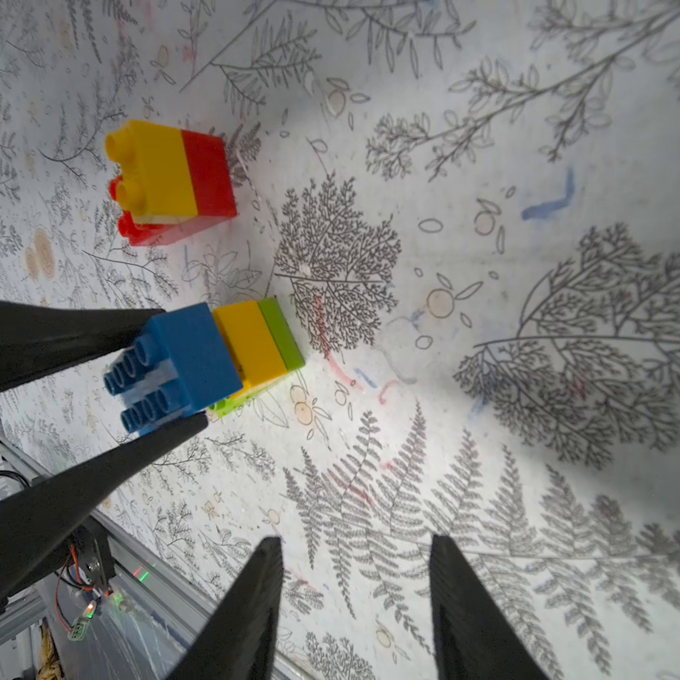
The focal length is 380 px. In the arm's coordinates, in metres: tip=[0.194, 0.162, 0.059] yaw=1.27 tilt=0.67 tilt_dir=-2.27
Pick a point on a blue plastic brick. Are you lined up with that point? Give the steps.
Blue plastic brick: pixel (173, 374)
Spot straight below the gripper: (439, 468)
Error right in the picture ~ -0.068 m
Error up in the picture ~ 0.033 m
Picture right, in the arm's axes = (cos(yaw), sin(yaw)) = (cos(1.27), sin(1.27)) = (0.296, 0.955)
Picture up, in the arm's axes = (-sin(yaw), cos(yaw)) = (-0.955, 0.296)
Move = error right * picture right + error up * picture up = -0.068 * (0.296, 0.955) + 0.033 * (-0.955, 0.296) = (-0.052, -0.055) m
Target = tip + move = (0.194, 0.162) + (-0.052, -0.055) = (0.142, 0.107) m
Distance to move = sqrt((-0.052)**2 + (-0.055)**2) = 0.076 m
Lined up (within 0.02 m)? 0.076 >= 0.02, so no
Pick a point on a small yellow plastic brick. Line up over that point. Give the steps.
Small yellow plastic brick: pixel (154, 192)
Spot straight below the gripper: (439, 468)
Error right in the picture ~ -0.100 m
Error up in the picture ~ 0.088 m
Picture right, in the arm's axes = (cos(yaw), sin(yaw)) = (cos(1.27), sin(1.27)) = (0.296, 0.955)
Picture up, in the arm's axes = (-sin(yaw), cos(yaw)) = (-0.955, 0.296)
Move = error right * picture right + error up * picture up = -0.100 * (0.296, 0.955) + 0.088 * (-0.955, 0.296) = (-0.114, -0.069) m
Target = tip + move = (0.194, 0.162) + (-0.114, -0.069) = (0.080, 0.093) m
Distance to move = sqrt((-0.114)**2 + (-0.069)**2) = 0.133 m
Lined up before moving (within 0.02 m)? 0.133 >= 0.02, so no
